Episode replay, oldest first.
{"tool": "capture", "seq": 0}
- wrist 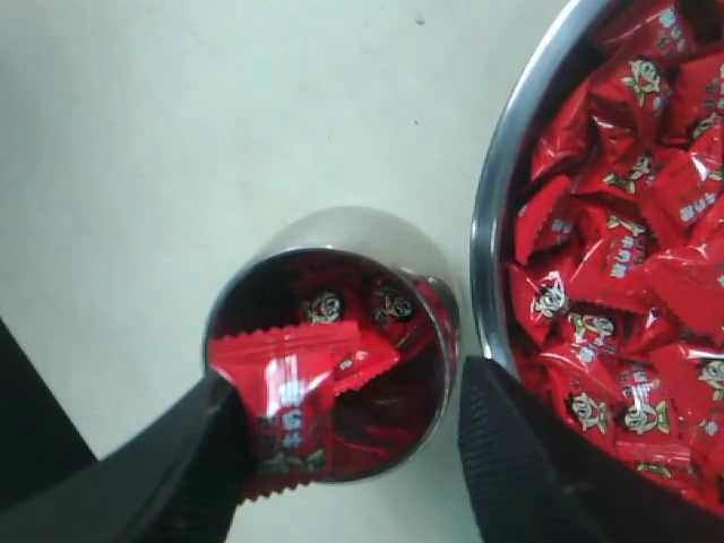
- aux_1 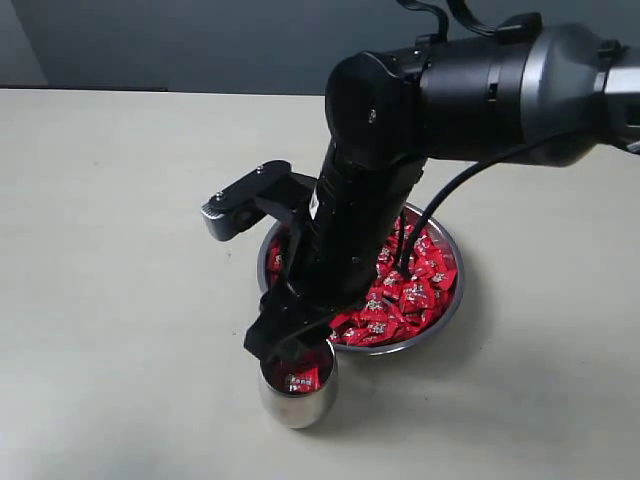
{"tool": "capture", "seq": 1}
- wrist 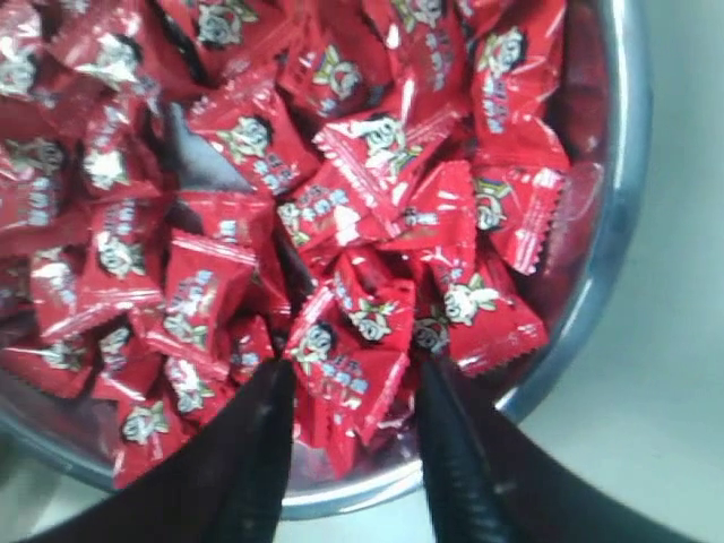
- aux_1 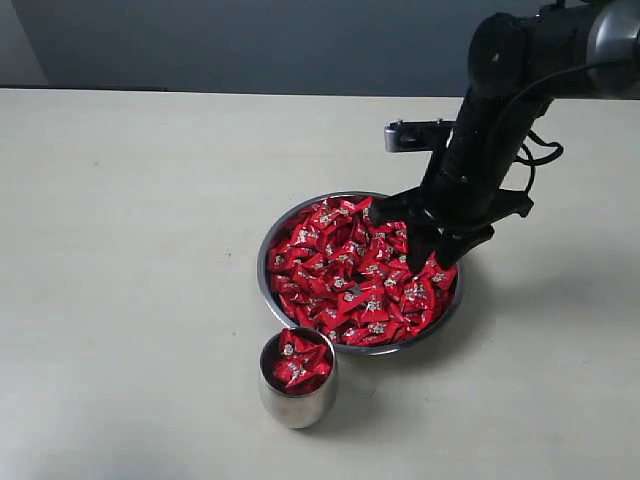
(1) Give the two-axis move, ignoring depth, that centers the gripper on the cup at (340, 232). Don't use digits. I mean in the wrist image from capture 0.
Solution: Left: zero centimetres, up: two centimetres.
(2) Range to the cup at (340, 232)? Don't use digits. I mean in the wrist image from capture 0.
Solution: Sixteen centimetres.
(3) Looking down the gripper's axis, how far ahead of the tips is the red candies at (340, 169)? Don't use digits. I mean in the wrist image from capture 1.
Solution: Five centimetres.
